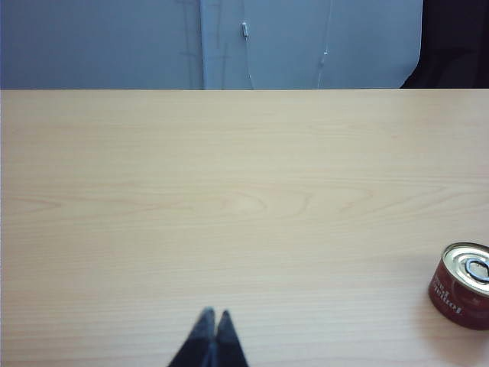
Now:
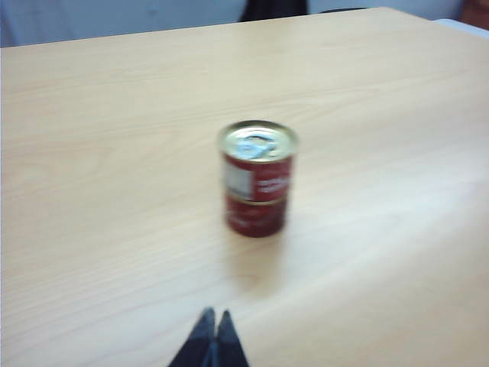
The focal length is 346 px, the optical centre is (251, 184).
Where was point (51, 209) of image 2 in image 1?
[265, 239]
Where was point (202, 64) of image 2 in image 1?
[391, 127]
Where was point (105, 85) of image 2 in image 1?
[301, 134]
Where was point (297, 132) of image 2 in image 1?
out of view
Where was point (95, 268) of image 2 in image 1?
[306, 306]
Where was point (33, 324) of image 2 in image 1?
[257, 340]
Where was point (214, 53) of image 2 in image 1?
[402, 117]
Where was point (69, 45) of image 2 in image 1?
[270, 94]
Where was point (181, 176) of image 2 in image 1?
[378, 236]
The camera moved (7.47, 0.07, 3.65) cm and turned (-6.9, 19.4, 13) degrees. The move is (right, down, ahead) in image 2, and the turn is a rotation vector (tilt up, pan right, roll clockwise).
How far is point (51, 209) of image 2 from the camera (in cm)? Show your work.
Same point in image 1: (265, 239)
Lens distortion: small
With the camera's turn undone = (265, 239) rotated by (6.9, -19.4, -13) degrees = (154, 207)
Disparity in x = 154 − 51 = 103 px
Pixels from centre = 154 − 251 = -97 px
Depth = (focal length × move right − pixels from centre × move ahead) / disparity = (346 × 7.47 − (-97) × 3.65) / 103 = (2584.62 − (-354.05)) / 103 = 2938.67 / 103 = 28.5 cm
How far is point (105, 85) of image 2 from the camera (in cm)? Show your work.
Same point in image 1: (301, 134)
Lens distortion: small
With the camera's turn undone = (301, 134) rotated by (6.9, -19.4, -13) degrees = (165, 93)
Disparity in x = 165 − 105 = 60 px
Pixels from centre = 165 − 251 = -86 px
Depth = (focal length × move right − pixels from centre × move ahead) / disparity = (346 × 7.47 − (-86) × 3.65) / 60 = (2584.62 − (-313.9)) / 60 = 2898.52 / 60 = 48.3 cm
